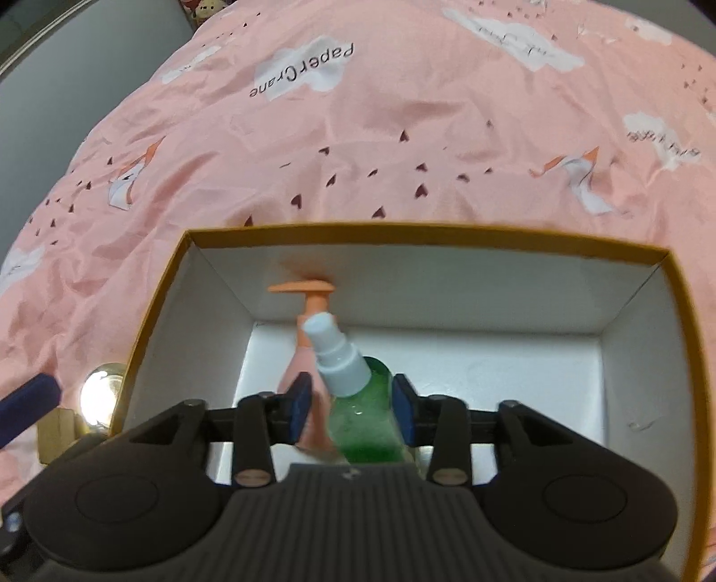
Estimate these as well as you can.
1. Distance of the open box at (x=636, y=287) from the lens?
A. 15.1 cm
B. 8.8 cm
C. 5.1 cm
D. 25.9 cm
A.
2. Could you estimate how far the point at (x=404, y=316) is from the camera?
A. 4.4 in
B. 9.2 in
B.
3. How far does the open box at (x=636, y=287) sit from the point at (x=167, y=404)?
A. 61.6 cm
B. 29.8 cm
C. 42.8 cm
B.
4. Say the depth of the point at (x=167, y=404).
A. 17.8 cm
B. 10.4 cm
A.
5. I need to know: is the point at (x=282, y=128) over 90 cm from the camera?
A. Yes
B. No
B.
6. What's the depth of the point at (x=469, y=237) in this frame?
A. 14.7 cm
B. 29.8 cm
A.
